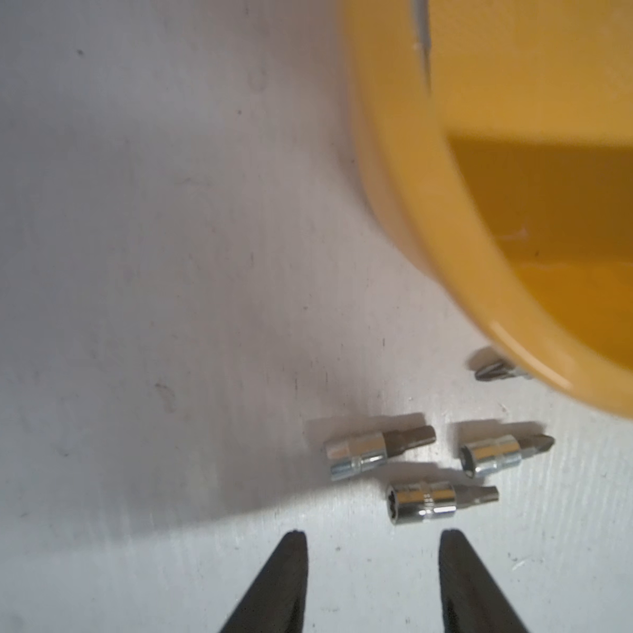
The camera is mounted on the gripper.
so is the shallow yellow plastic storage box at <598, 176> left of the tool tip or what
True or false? False.
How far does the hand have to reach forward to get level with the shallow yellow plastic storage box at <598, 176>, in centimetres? About 5.2 centimetres.
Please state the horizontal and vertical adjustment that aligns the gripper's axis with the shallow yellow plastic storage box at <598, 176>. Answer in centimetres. Right by 7.6 centimetres and up by 7.8 centimetres.
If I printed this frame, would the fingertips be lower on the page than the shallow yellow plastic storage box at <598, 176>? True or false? True.
